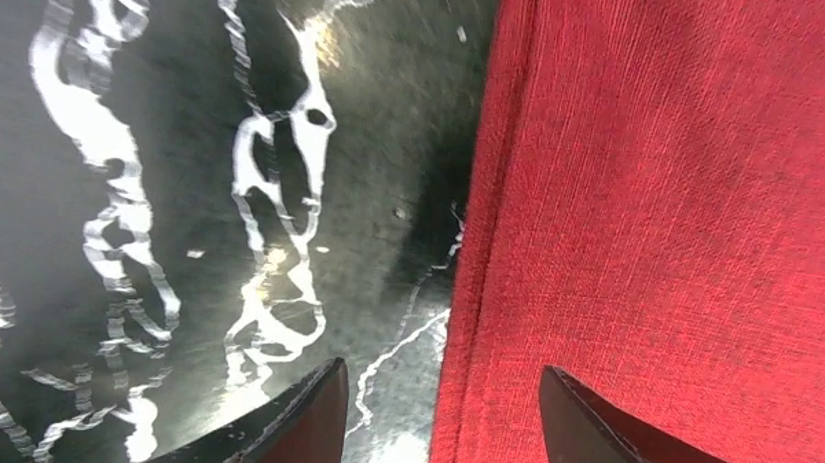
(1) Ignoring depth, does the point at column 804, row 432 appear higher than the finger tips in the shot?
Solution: No.
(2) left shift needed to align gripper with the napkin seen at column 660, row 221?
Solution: No
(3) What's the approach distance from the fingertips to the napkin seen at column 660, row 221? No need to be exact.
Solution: Roughly 3 centimetres ahead of the tips.
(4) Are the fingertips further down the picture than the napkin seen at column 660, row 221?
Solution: Yes.
